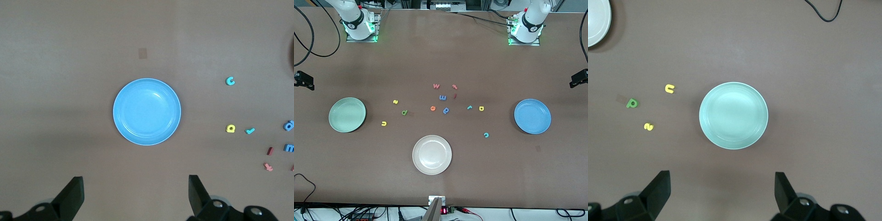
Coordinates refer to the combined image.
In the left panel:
Query: Width of the blue plate near <147, 112> please.
Result: 0.199 metres.
